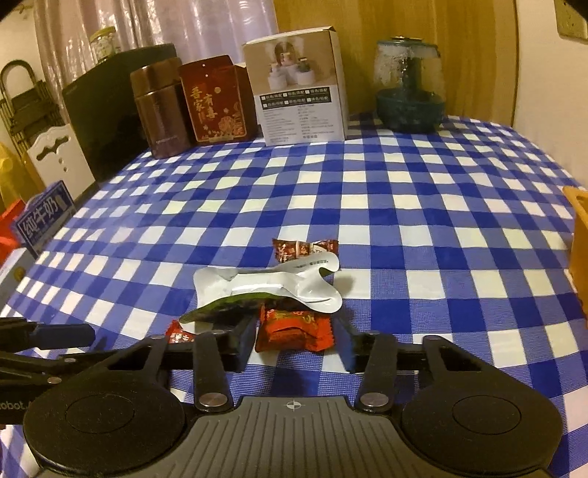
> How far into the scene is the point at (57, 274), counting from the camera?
0.258 m
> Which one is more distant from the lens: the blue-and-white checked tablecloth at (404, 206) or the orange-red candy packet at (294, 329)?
the blue-and-white checked tablecloth
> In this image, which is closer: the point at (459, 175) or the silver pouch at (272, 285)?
the silver pouch at (272, 285)
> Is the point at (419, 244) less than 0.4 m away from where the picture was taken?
yes
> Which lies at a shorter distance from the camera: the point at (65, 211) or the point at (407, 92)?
the point at (407, 92)
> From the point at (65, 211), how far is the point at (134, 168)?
0.440 m
